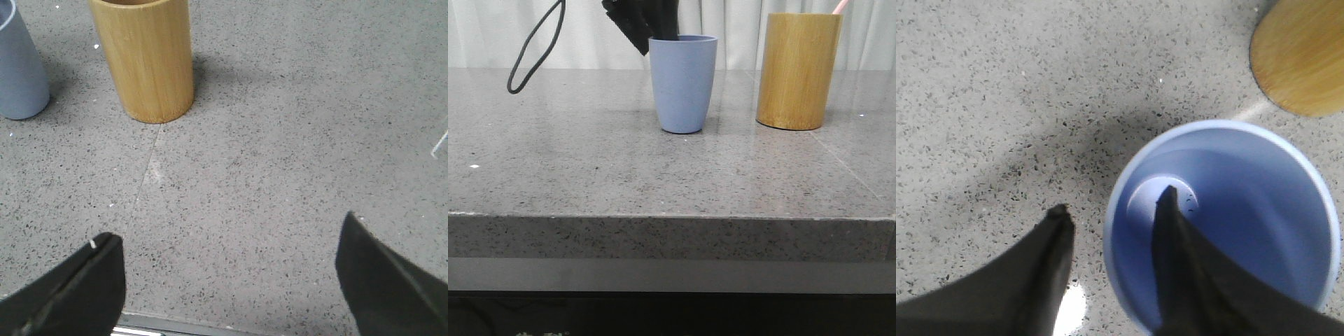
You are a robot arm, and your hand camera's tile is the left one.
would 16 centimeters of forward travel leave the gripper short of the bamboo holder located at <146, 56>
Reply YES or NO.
YES
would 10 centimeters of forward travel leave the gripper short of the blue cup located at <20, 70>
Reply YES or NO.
YES
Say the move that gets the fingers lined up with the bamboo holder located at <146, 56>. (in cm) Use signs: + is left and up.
[6.8, 5.0]
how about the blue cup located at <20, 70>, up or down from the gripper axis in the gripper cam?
up
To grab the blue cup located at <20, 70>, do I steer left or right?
left
